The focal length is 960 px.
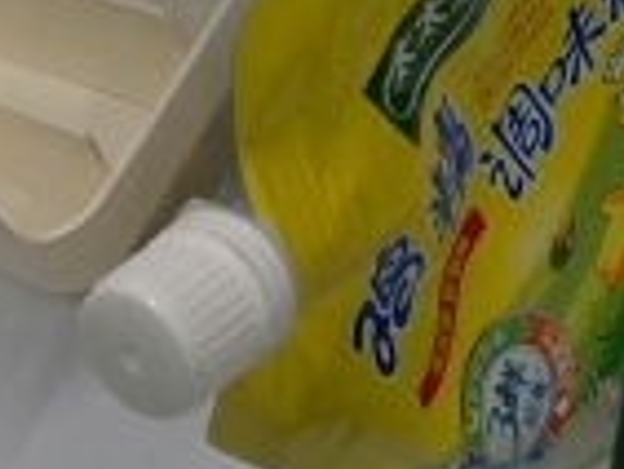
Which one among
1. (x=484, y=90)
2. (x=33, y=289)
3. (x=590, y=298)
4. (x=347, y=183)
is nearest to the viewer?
(x=347, y=183)

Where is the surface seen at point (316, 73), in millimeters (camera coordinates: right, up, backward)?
(0, 22, -133)

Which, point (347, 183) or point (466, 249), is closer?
point (347, 183)

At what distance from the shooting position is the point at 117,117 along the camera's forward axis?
1.155 feet

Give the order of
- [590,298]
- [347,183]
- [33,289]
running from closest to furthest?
[347,183]
[590,298]
[33,289]

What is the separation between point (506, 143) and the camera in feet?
0.602

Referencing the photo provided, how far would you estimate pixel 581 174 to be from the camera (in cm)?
20.6

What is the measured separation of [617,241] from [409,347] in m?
0.072

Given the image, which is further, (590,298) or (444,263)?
(590,298)

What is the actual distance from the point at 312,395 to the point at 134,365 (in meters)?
0.043

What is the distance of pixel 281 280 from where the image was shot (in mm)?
126

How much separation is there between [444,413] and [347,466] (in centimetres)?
2.5

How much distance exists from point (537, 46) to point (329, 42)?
0.062 meters

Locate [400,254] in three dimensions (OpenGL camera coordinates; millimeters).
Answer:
(14, -3, -162)

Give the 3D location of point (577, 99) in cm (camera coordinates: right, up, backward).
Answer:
(5.0, 2.6, -19.9)

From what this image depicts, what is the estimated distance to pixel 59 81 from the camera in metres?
0.362

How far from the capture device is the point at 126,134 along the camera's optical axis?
13.71 inches

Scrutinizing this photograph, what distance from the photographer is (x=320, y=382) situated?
0.510 ft

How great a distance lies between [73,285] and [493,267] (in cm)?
16.3

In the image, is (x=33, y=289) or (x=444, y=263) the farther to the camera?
(x=33, y=289)

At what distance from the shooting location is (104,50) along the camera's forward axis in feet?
1.089

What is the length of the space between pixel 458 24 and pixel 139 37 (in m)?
0.177

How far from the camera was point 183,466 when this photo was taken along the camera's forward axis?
0.941 ft
